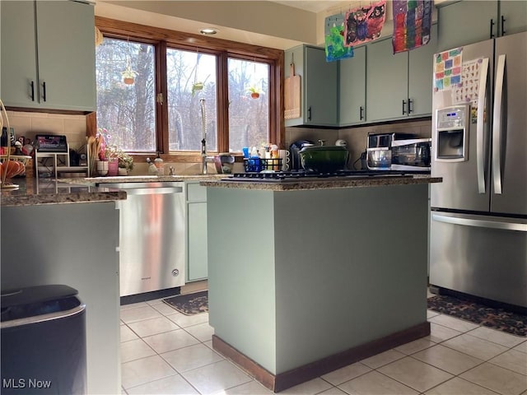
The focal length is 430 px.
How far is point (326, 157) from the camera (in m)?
2.377
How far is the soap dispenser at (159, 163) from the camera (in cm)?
384.2
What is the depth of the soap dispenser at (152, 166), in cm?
382.2
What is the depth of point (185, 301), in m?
3.274
